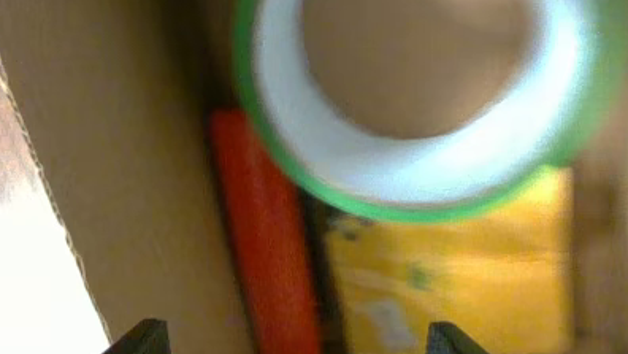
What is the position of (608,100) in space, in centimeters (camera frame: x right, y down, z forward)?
(9.8, -2.6, 17.2)

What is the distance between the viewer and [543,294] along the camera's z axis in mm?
189

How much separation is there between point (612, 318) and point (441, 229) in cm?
8.2

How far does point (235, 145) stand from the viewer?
165 millimetres

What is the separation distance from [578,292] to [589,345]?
26 millimetres

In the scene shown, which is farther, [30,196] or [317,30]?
[30,196]

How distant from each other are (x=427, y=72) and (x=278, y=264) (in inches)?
3.30

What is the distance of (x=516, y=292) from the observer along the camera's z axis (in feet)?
0.63

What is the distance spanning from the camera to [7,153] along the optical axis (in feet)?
0.72

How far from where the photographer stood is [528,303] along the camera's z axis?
0.19 metres

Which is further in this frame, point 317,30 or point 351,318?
point 351,318

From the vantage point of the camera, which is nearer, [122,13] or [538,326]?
[122,13]

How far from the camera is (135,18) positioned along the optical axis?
0.14 m

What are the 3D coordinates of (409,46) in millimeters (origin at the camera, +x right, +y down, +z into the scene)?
(32, -44, 172)

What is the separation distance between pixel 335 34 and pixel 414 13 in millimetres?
27

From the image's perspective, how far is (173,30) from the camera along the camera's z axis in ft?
0.54

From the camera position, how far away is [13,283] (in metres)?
0.25

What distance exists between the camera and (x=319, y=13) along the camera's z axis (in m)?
0.17

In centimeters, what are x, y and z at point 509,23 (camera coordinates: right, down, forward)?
(6.2, -4.9, 16.3)

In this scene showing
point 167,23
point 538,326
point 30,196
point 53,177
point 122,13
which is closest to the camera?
point 53,177

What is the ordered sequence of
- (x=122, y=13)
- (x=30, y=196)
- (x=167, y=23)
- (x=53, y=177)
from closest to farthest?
(x=53, y=177), (x=122, y=13), (x=167, y=23), (x=30, y=196)

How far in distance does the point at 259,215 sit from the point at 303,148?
0.04m

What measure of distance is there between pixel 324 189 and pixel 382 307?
80 mm
